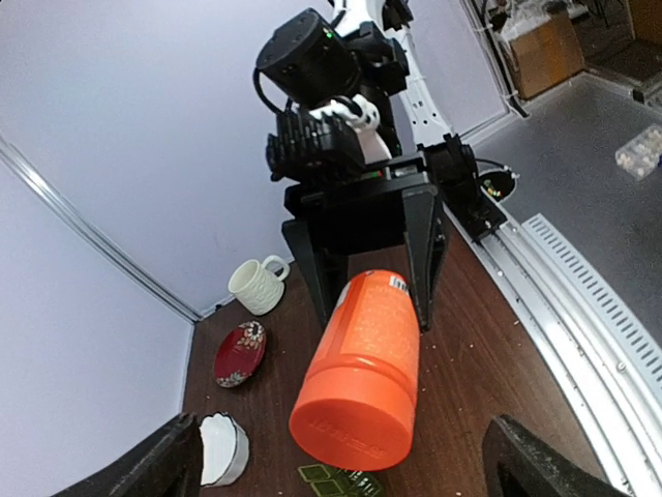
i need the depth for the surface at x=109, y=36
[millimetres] ~494 mm
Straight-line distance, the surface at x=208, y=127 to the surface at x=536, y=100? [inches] ~29 in
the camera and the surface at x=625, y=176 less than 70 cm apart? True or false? true
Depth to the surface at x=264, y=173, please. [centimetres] ~75 cm
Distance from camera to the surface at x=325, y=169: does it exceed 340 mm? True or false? false
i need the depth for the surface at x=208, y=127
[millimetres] ~661 mm
